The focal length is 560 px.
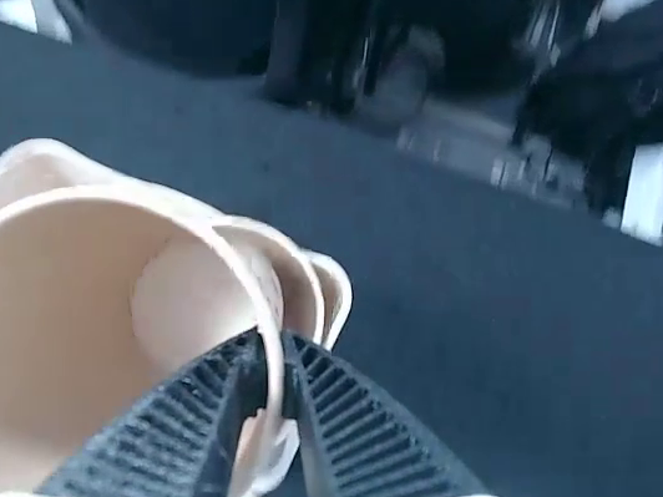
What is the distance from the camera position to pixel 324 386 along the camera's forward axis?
11.1 centimetres

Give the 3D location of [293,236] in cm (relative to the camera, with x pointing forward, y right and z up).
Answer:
(38.6, -2.6, 0.9)

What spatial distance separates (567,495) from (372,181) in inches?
9.05

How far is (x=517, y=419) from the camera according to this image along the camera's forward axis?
1.126 feet

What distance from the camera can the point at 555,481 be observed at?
33.0cm

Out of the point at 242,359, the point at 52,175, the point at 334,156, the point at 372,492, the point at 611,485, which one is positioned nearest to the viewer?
the point at 372,492

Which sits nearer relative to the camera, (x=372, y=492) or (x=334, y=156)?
(x=372, y=492)

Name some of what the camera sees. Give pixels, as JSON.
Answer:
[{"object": "held cup", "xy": [62, 330]}]

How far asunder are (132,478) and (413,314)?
294mm

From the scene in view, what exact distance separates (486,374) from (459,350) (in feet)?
0.069

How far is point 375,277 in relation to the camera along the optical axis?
1.234ft

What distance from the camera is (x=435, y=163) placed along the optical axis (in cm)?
41.9

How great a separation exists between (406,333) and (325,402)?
26.0 centimetres

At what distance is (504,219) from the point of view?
403 mm

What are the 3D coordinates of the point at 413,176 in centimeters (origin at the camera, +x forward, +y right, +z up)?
(41.3, 5.9, 5.2)

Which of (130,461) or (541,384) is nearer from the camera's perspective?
(130,461)

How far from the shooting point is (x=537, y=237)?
1.308 feet

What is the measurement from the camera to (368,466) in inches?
3.55
